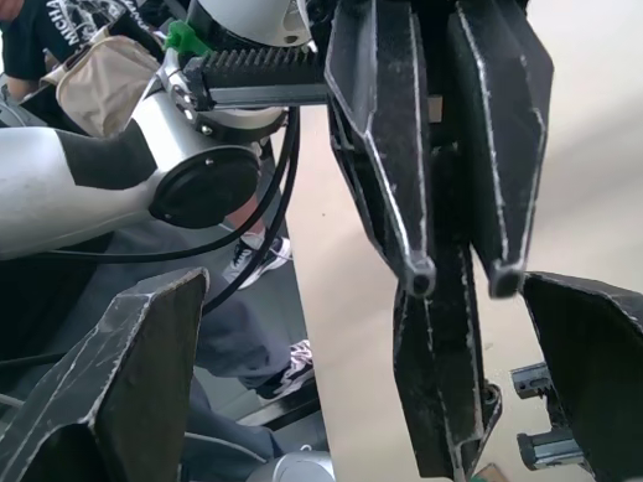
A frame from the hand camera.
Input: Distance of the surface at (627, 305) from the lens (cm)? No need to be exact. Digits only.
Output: 7
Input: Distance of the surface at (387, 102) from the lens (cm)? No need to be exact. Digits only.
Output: 7
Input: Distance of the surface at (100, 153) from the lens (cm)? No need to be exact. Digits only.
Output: 27
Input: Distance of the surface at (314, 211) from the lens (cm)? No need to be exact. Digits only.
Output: 44
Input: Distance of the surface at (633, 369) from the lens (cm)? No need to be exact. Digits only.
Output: 7
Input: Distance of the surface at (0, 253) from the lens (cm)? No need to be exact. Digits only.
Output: 25
